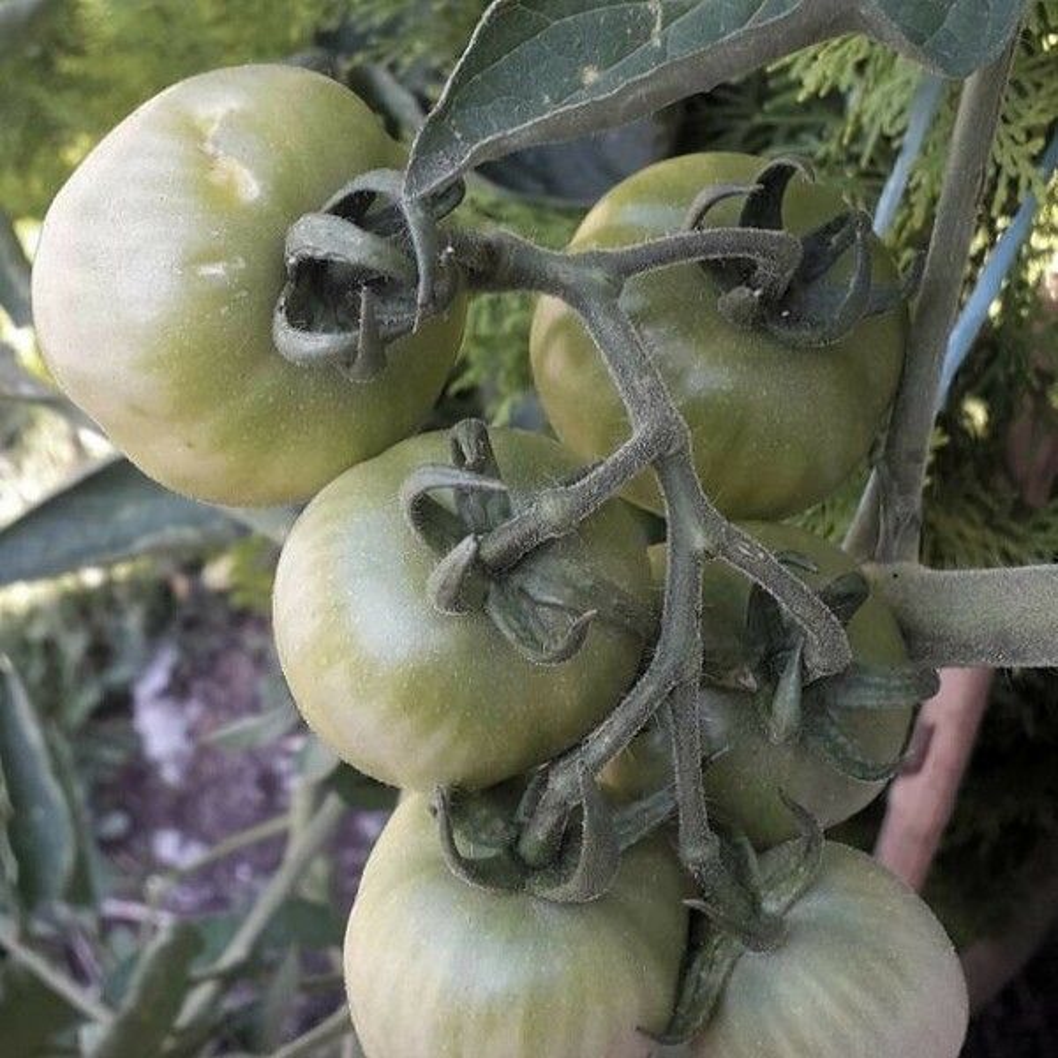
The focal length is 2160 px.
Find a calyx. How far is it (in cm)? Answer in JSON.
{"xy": [727, 942], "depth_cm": 34.5}
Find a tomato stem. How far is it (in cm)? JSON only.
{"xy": [931, 330], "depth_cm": 37.6}
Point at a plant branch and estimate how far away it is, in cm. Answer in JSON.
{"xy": [603, 478], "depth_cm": 30.3}
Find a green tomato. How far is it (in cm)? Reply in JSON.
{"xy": [217, 288], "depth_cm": 32.7}
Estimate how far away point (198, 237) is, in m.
0.326
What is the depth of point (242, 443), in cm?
33.7
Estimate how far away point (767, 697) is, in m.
0.347
